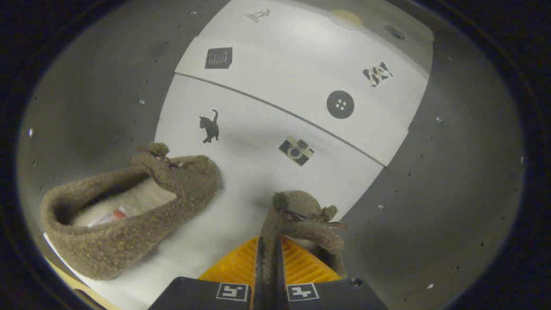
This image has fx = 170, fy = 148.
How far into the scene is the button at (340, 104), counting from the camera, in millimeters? Approximately 176 mm.
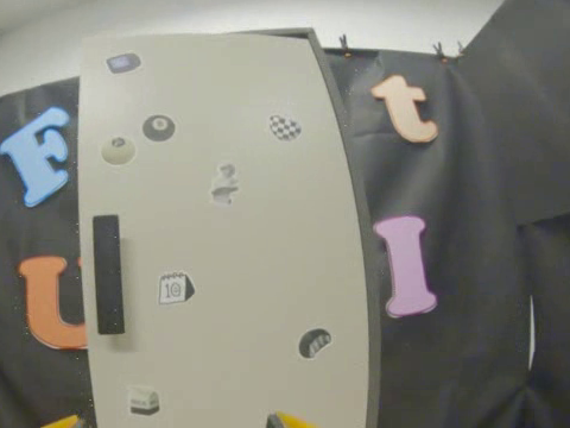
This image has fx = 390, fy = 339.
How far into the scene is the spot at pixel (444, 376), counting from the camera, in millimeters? Approximately 1011 mm.
